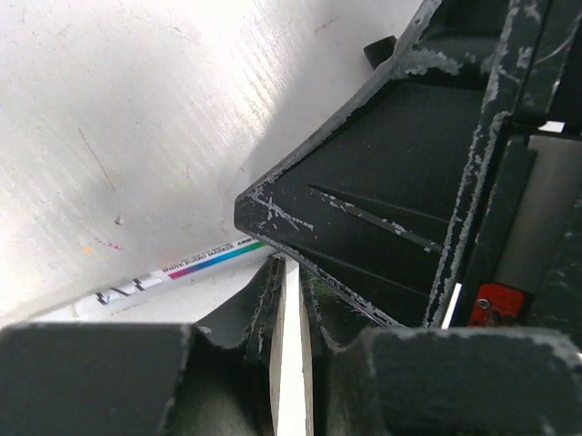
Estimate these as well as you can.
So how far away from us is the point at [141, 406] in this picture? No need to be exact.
Roughly 3 cm
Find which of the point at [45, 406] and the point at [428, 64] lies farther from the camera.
The point at [428, 64]
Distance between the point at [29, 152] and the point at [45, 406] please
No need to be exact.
Roughly 12 cm
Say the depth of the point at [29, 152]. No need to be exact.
Roughly 12 cm
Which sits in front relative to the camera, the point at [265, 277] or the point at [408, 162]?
The point at [408, 162]
